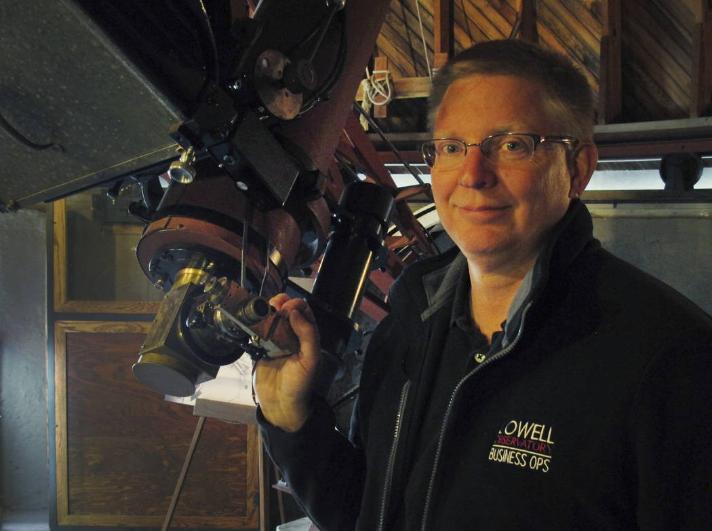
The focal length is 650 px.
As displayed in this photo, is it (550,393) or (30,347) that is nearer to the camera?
(550,393)

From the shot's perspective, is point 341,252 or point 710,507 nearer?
point 710,507

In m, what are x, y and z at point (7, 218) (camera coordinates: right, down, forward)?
(-2.30, -0.31, 4.26)

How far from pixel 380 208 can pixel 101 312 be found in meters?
3.06

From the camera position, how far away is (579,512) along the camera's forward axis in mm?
743

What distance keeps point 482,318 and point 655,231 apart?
10.1 ft

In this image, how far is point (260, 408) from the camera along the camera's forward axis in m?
1.14

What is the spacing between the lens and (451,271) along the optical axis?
1.10m

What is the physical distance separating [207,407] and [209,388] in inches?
3.5

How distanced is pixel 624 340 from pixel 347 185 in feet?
2.59

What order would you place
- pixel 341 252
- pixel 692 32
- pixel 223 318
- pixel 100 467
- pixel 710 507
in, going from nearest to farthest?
pixel 710 507, pixel 223 318, pixel 341 252, pixel 692 32, pixel 100 467

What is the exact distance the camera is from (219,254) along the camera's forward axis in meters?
0.97

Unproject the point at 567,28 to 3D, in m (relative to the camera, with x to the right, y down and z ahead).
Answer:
(1.23, -1.38, 3.77)

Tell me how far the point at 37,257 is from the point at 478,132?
4.06 metres

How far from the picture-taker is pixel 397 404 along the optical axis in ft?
3.29

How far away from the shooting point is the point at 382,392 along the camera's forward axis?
1049mm

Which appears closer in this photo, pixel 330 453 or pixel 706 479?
pixel 706 479

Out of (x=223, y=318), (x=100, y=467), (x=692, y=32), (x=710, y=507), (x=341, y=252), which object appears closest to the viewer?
(x=710, y=507)

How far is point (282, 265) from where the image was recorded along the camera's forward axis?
108 centimetres

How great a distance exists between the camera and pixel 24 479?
4.27 m

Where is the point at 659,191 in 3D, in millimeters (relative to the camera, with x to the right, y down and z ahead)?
(1713, -419, 3646)

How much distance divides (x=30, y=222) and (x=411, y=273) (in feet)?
12.7

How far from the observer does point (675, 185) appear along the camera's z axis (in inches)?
144
